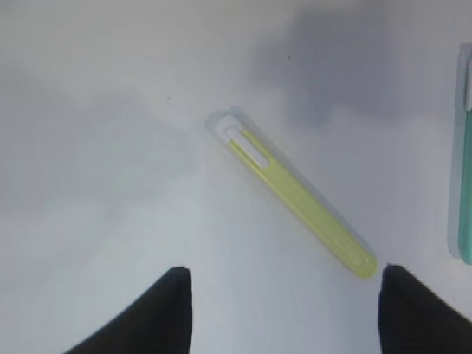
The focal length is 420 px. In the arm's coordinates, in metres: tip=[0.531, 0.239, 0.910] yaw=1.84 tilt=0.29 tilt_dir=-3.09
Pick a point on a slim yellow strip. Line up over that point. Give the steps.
Slim yellow strip: pixel (294, 199)
Spot straight below the gripper: (268, 218)
Offset right in the image ~ 0.015 m
Offset up in the image ~ 0.012 m
Image right, in the arm's axes = (cos(yaw), sin(yaw)) = (cos(1.84), sin(1.84)) = (-0.266, 0.964)
Image up, in the arm's axes = (-sin(yaw), cos(yaw)) = (-0.964, -0.266)
Move = offset right * image right + offset up * image up = 0.015 * (-0.266, 0.964) + 0.012 * (-0.964, -0.266) = (-0.016, 0.011) m
New position = tip + move = (0.531, 0.239) + (-0.016, 0.011) = (0.515, 0.250) m
Length of the move = sqrt((-0.016)**2 + 0.011**2) = 0.019 m
Already lined up (within 0.02 m)? 0.019 < 0.02, so yes
